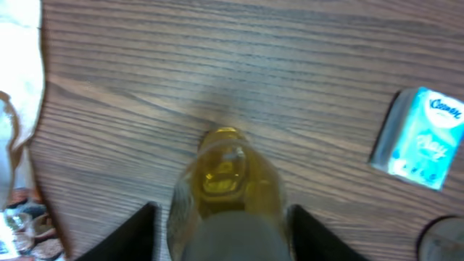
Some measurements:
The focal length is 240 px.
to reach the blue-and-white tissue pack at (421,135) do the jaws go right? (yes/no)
yes
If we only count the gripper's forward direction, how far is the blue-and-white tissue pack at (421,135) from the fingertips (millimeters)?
About 97 millimeters, forward only.
